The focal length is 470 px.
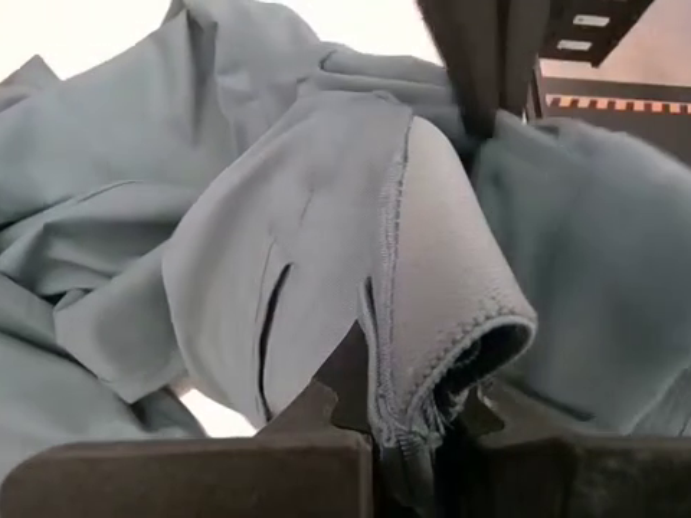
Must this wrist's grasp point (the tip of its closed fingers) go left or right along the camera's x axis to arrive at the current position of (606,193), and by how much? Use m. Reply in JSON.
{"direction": "right", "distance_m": 0.044}

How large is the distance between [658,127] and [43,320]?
73.06 inches

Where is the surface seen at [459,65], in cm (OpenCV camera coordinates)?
(2.8, -4.7, 11.3)

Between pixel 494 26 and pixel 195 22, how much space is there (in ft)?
1.101

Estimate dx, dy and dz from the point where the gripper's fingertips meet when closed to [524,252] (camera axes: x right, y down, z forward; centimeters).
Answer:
(3.0, -2.2, -0.5)

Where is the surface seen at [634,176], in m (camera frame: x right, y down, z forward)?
(0.060, -0.017, 0.095)

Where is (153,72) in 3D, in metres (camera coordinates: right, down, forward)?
(-0.148, -0.143, 0.357)

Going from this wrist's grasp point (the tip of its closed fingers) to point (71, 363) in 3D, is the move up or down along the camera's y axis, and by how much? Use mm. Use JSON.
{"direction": "down", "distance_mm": 40}

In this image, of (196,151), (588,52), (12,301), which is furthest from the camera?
(588,52)

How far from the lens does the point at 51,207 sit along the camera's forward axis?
0.901ft

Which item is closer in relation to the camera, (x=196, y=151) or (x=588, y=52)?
(x=196, y=151)

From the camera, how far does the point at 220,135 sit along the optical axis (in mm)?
350

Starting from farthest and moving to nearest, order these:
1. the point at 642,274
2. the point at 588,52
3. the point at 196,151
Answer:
the point at 588,52, the point at 196,151, the point at 642,274

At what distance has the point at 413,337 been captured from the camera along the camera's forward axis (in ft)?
0.233

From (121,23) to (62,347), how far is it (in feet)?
0.954

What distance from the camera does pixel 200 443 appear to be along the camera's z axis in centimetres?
3.6

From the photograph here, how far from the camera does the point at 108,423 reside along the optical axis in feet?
0.846

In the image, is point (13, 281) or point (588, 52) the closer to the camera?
point (13, 281)

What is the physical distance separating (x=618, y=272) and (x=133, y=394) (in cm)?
25.3

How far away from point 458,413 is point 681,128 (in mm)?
1936

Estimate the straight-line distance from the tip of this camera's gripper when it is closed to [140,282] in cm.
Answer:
19.8

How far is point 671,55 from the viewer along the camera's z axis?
5.591ft

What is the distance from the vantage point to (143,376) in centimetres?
26.4

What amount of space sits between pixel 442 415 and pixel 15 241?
26.9cm

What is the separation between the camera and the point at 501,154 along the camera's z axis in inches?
4.42

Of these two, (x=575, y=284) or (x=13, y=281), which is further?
(x=13, y=281)

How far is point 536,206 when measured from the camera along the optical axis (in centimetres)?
10.5
